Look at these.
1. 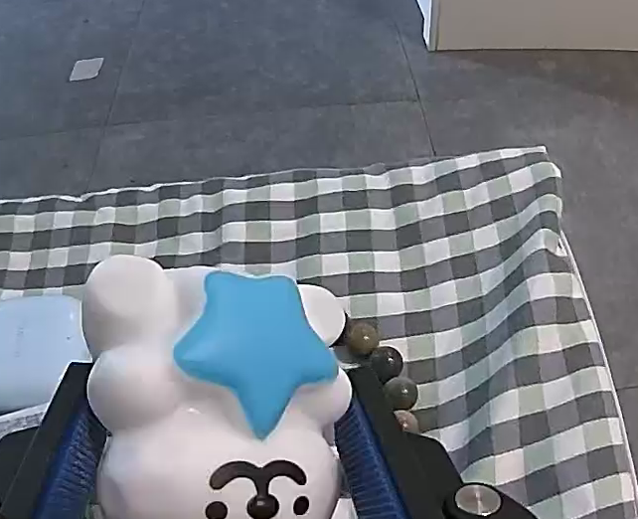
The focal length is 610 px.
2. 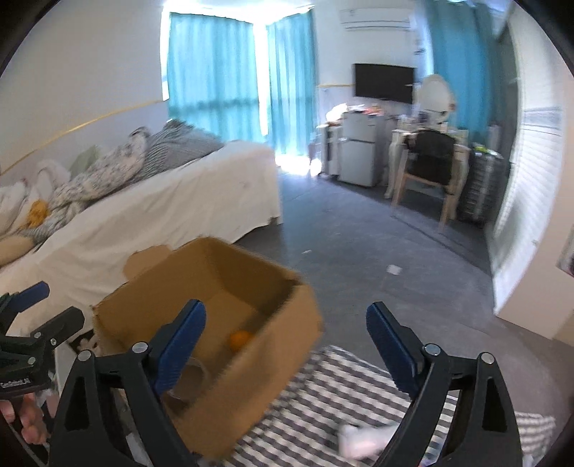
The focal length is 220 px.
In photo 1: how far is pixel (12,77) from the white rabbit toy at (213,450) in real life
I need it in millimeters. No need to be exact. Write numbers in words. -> One thousand four hundred seven millimetres
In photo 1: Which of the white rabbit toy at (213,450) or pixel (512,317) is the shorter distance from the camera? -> The white rabbit toy at (213,450)
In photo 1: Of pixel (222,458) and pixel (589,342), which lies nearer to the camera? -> Pixel (222,458)
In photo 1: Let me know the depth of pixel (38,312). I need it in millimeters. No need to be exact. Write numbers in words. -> Two hundred thirteen millimetres
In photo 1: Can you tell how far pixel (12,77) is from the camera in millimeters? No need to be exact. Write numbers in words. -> One thousand two hundred thirty-three millimetres
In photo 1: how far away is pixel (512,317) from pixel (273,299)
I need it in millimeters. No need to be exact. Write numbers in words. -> One hundred twenty-seven millimetres
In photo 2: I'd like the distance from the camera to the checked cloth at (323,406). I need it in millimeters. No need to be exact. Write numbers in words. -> Two hundred thirty-seven millimetres
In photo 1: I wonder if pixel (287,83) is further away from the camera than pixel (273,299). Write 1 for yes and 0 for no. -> 1
